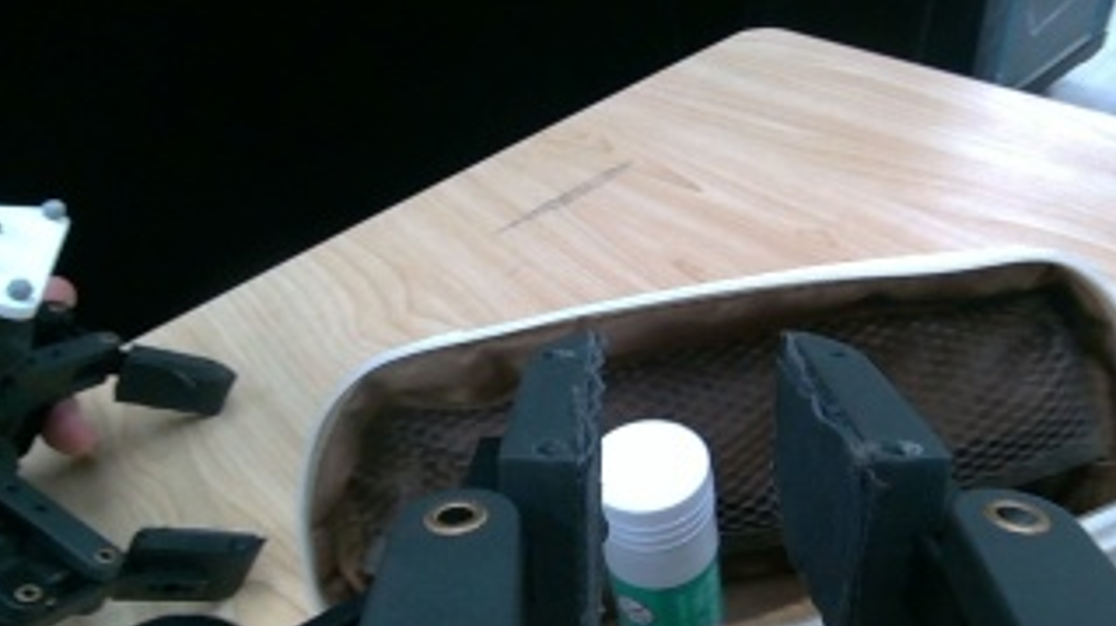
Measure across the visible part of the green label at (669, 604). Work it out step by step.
Physical size ~ 2.2 cm
Endpoints: (617, 610), (721, 599)
Size in the image = sqrt((721 - 617)**2 + (610 - 599)**2) = 105 px
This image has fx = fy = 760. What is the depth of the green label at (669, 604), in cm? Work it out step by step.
Distance = focal length * physical size / size in the image = 760 * 2.2 / 105 = 15.9 cm
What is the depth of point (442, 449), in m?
0.183
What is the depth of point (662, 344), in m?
0.170
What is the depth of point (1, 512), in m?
0.212
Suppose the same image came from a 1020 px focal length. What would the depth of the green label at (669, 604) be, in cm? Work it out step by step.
Distance = focal length * physical size / size in the image = 1020 * 2.2 / 105 = 21.4 cm
